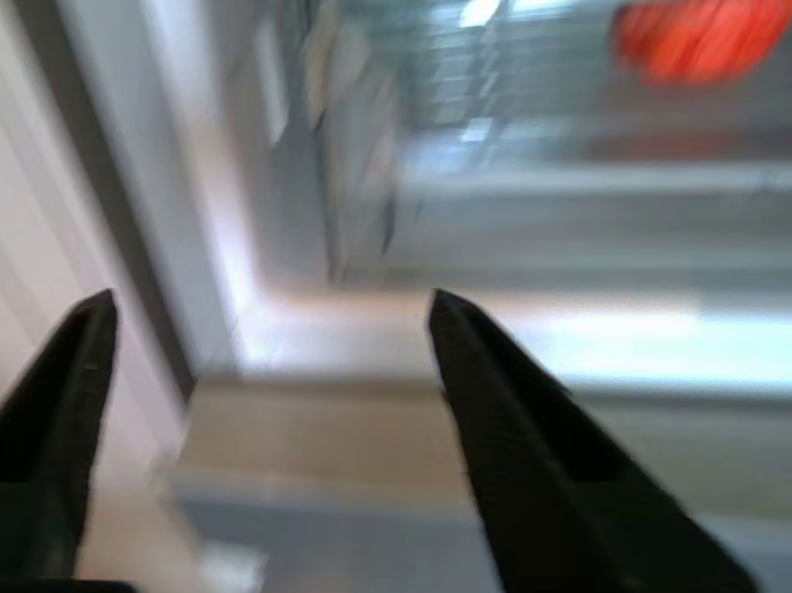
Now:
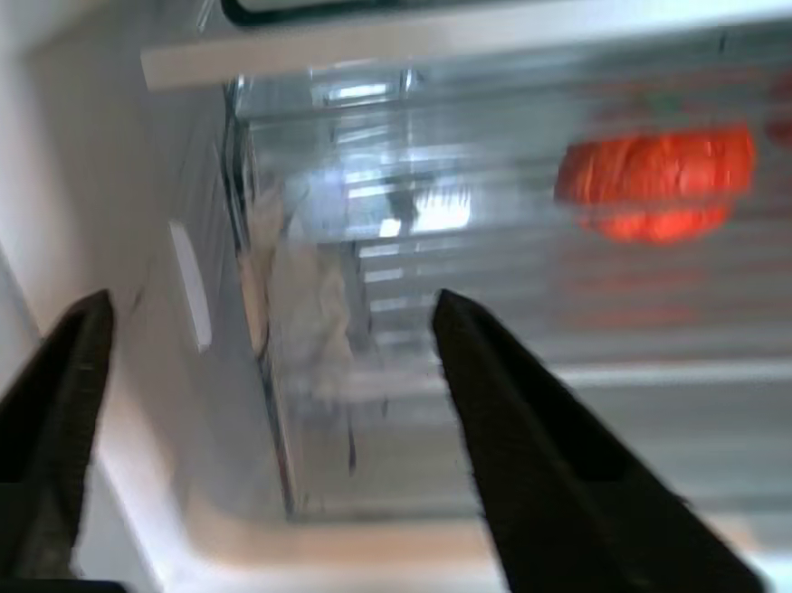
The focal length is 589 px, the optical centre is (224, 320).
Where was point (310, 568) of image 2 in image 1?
[347, 313]
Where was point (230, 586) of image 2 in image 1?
[285, 326]
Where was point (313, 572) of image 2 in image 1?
[349, 316]
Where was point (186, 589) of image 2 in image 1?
[255, 322]
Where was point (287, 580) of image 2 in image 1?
[329, 322]
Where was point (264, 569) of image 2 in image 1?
[312, 313]
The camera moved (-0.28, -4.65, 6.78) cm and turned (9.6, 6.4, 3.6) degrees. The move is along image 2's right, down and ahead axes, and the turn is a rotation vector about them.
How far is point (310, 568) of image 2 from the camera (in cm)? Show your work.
Match in image 1: (347, 313)
Lens distortion: small
Corrected for the turn = (347, 313) rotated by (-9.6, -6.4, -3.6) degrees = (283, 406)
Parallax in y = 406 - 568 = -162 px
Pixels from centre = 406 - 320 = 86 px
Depth = (focal length * move down - pixels from centre * move ahead) / parallax = (589 * (-4.65) - 86 * 6.78) / (-162) = (-2738.85 - 583.08) / (-162) = -3321.93 / (-162) = 20.5 cm
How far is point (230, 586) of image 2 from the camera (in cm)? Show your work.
Match in image 1: (285, 326)
Lens distortion: small
Corrected for the turn = (285, 326) rotated by (-9.6, -6.4, -3.6) degrees = (223, 424)
Parallax in y = 424 - 586 = -162 px
Pixels from centre = 424 - 320 = 104 px
Depth = (focal length * move down - pixels from centre * move ahead) / parallax = (589 * (-4.65) - 104 * 6.78) / (-162) = (-2738.85 - 705.12) / (-162) = -3443.97 / (-162) = 21.3 cm
